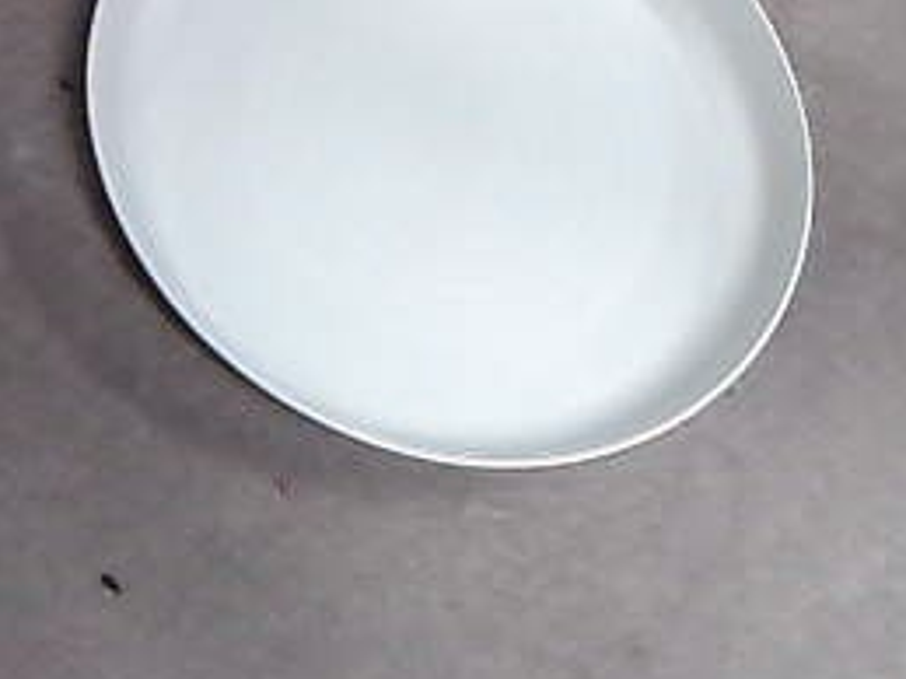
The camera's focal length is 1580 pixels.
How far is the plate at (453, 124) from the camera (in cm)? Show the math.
Physical size ≈ 18.9 cm
Opposite edges: (92, 13), (805, 251)
Apparent size = √((805 - 92)² + (251 - 13)²) = 752 px
Depth = focal length · physical size / apparent size = 1580 · 18.9 / 752 = 39.7 cm
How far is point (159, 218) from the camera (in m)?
0.376
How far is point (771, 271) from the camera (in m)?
0.429
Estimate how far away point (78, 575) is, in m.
0.351
